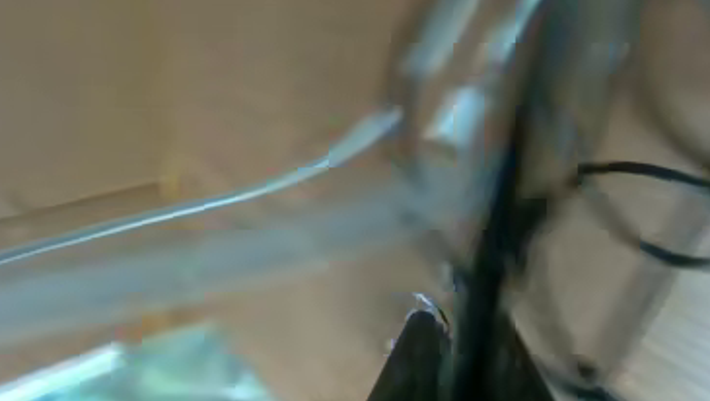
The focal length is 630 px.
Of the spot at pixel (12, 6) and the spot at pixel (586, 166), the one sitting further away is the spot at pixel (12, 6).
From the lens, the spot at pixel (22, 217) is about 79.5 cm away.
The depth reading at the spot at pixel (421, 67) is 35.3 cm.
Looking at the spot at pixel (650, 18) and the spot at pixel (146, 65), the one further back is the spot at pixel (146, 65).
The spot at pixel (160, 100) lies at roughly 82.8 cm from the camera.
